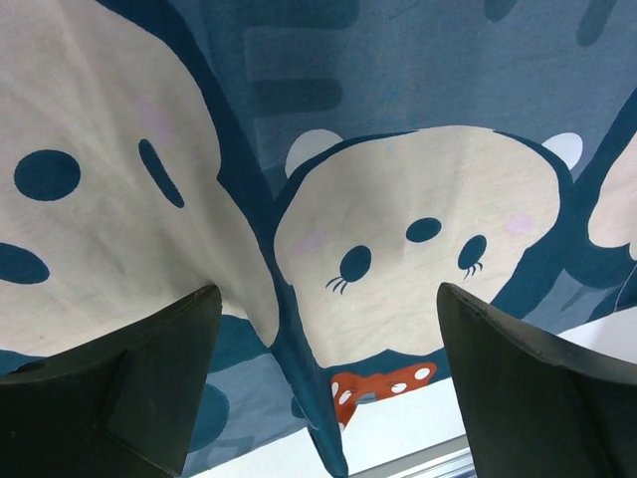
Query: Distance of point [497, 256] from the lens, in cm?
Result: 18.2cm
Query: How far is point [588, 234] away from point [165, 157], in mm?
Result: 198mm
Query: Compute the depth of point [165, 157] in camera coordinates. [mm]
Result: 107mm
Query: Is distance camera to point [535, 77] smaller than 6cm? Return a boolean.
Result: false
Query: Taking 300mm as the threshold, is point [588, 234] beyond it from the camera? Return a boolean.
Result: false
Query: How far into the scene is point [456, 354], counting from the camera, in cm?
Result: 12.3cm
